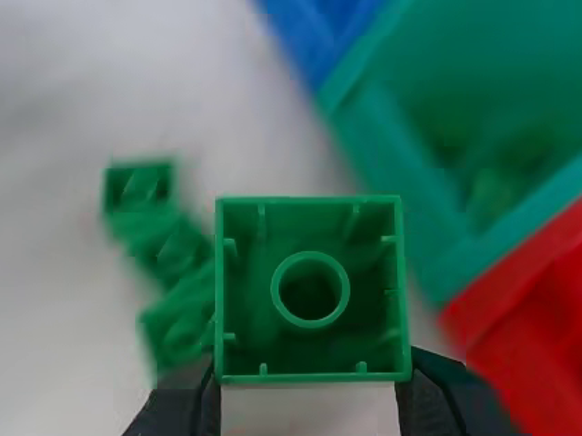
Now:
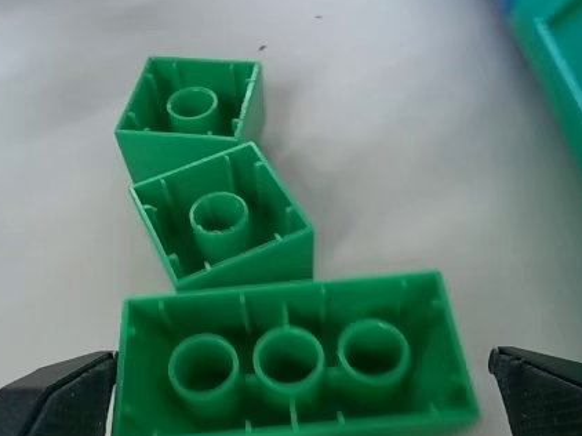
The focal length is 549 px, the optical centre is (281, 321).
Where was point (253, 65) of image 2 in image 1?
[168, 164]
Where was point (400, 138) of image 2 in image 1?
[268, 192]
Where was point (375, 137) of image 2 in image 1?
[253, 194]
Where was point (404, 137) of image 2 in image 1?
[270, 191]
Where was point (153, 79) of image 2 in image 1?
[109, 184]
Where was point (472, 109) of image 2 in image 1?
[307, 166]
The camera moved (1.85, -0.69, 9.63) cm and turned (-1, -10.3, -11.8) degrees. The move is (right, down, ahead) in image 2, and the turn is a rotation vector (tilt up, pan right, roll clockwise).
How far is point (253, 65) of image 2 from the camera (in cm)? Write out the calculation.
In image 1: (168, 164)
Lens distortion: small
Without the rotation = (168, 164) rotated by (1, 10.3, 11.8) degrees = (302, 147)
Parallax in y = 147 - 65 = 82 px
Pixels from centre = 147 - 321 = -174 px
Depth = (focal length * move down - pixels from centre * move ahead) / parallax = (549 * (-0.69) - (-174) * 9.63) / 82 = (-378.81 - (-1675.62)) / 82 = 1296.81 / 82 = 15.8 cm
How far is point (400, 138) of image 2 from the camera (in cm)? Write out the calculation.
In image 1: (268, 192)
Lens distortion: small
Without the rotation = (268, 192) rotated by (1, 10.3, 11.8) degrees = (395, 190)
Parallax in y = 190 - 138 = 52 px
Pixels from centre = 190 - 321 = -131 px
Depth = (focal length * move down - pixels from centre * move ahead) / parallax = (549 * (-0.69) - (-131) * 9.63) / 52 = (-378.81 - (-1261.53)) / 52 = 882.72 / 52 = 17.0 cm
